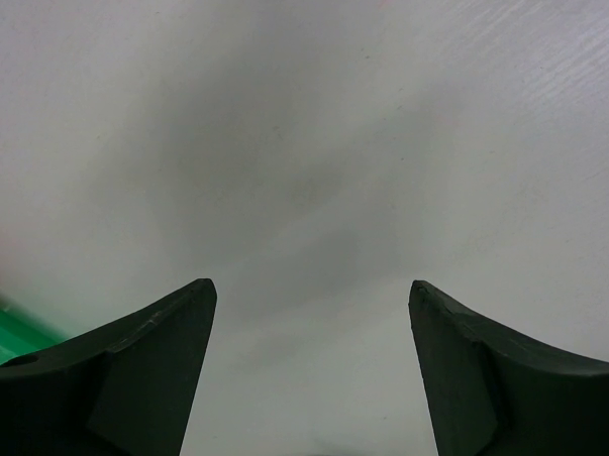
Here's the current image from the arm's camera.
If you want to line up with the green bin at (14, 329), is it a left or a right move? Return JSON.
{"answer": "left"}
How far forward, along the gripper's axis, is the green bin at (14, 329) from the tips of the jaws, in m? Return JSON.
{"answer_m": 0.039}
